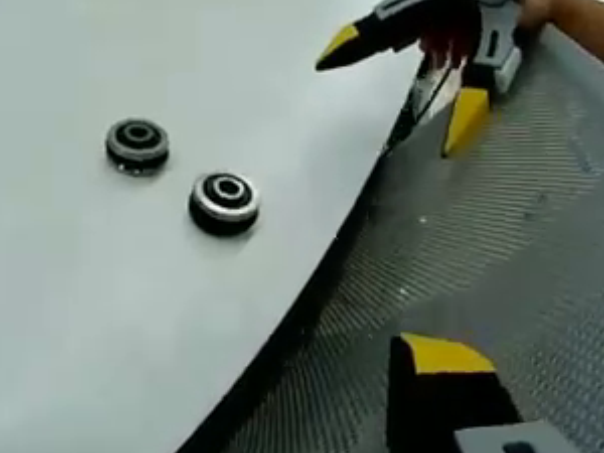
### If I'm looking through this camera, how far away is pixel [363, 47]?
33.3 cm

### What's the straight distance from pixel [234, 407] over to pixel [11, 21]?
46.5 cm

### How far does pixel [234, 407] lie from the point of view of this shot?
21.4 cm

